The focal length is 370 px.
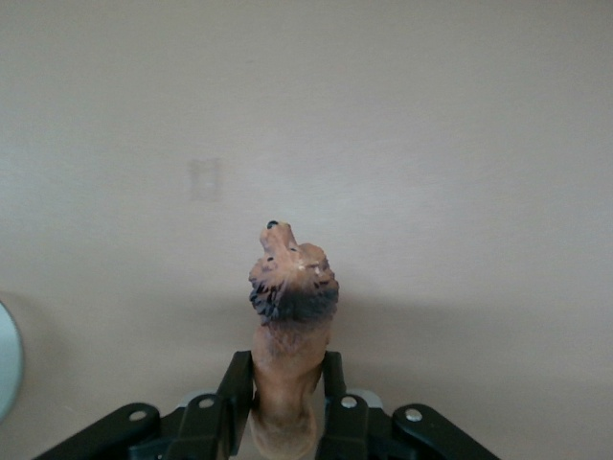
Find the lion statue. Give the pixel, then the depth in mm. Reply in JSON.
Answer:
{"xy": [293, 287], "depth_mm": 121}

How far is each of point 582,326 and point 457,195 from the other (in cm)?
11.1

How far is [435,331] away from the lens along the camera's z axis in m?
0.233

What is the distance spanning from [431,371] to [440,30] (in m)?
0.221

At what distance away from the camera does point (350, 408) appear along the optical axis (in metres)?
0.114

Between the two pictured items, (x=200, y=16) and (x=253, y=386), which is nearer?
(x=253, y=386)

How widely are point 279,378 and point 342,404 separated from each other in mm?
29

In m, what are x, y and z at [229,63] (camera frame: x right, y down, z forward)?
(-0.054, -0.116, 0.250)

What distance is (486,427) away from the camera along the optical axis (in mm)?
228

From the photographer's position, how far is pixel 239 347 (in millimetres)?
240

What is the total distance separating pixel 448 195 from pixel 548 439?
16.1cm

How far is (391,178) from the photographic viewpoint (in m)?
0.240

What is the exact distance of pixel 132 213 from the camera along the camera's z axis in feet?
0.817

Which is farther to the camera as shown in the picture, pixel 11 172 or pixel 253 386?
pixel 11 172

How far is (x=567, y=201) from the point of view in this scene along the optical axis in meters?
0.232

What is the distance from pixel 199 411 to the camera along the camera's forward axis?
0.113 metres

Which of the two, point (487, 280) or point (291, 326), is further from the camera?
point (487, 280)

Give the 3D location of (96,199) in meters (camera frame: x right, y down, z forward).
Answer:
(-0.145, -0.023, 0.251)
